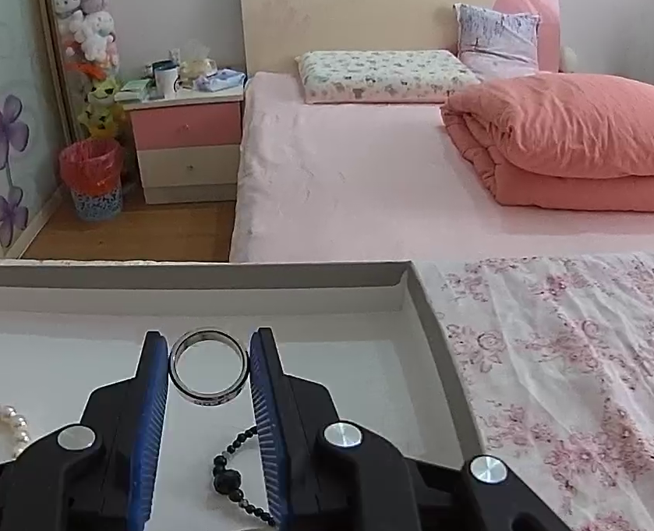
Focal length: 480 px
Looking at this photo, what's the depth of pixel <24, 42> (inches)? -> Measured from the camera, pixel <24, 42> is 59.9in away.
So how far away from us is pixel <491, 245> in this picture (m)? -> The z-distance from the camera to pixel <491, 245> is 0.939m.
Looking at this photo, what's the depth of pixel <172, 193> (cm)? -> The range from the camera to pixel <172, 193> is 190.6cm.
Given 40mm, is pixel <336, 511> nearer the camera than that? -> no
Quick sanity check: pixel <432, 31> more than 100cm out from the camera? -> yes
